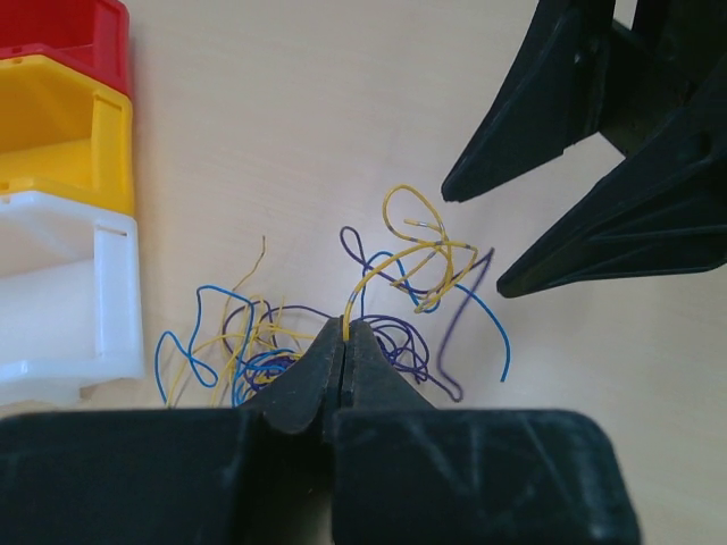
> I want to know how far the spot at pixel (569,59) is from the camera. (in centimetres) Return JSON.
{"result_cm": 16.8}
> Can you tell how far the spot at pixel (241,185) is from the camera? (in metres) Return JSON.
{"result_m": 0.377}
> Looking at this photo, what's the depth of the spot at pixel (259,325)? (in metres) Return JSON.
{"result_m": 0.327}
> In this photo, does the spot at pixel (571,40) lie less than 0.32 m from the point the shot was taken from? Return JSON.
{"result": true}
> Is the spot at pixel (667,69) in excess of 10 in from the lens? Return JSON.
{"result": false}
